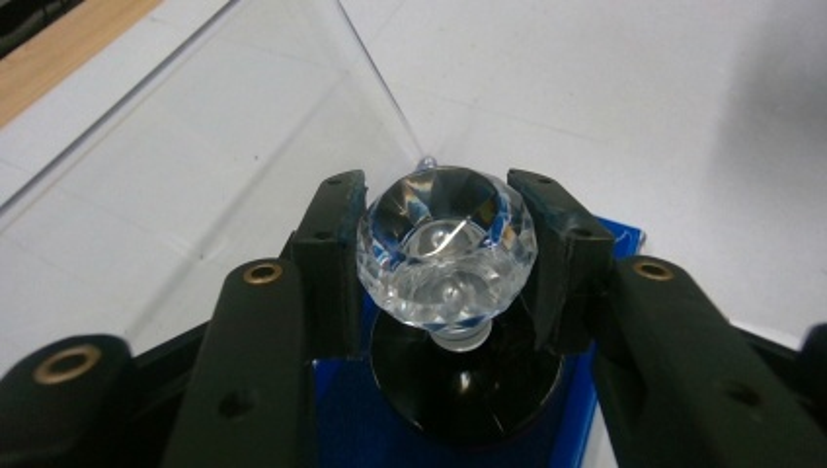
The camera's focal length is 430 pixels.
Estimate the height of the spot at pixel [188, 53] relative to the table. It's 0.000 m up.
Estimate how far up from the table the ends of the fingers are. I'd estimate 0.056 m.
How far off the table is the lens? The camera is at 0.147 m.
